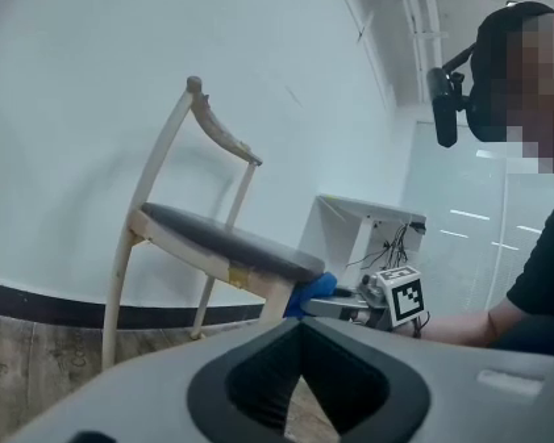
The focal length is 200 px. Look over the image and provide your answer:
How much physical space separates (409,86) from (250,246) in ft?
10.203

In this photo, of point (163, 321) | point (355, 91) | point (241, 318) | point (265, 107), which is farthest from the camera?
point (355, 91)

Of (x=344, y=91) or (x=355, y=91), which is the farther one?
(x=355, y=91)

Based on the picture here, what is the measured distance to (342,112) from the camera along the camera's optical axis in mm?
1209

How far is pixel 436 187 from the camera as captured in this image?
1786mm

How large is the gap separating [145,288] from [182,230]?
446 mm

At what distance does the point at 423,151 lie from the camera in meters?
1.948

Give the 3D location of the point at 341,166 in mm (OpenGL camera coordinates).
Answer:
(450, 392, -1326)

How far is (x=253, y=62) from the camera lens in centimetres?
65.5

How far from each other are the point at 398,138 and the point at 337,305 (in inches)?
104.71

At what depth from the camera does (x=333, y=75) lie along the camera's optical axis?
1047mm

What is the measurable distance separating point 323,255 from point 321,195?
47.4 centimetres

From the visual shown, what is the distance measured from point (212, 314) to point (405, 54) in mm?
3149

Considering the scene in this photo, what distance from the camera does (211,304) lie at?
75.5 centimetres

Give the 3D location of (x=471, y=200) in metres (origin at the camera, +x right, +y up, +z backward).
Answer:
(2.026, 0.234, -1.533)

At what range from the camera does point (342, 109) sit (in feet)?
3.941

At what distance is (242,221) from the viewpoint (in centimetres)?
80.5

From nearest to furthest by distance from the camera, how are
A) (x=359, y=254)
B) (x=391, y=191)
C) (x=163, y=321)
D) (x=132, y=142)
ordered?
(x=132, y=142) → (x=163, y=321) → (x=359, y=254) → (x=391, y=191)

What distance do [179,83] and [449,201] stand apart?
2.427m

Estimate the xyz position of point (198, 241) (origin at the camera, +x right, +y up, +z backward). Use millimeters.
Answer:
(-107, -26, -259)

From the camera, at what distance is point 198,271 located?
688mm

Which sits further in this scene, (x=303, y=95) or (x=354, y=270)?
(x=354, y=270)

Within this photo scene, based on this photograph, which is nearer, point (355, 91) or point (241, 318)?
point (241, 318)
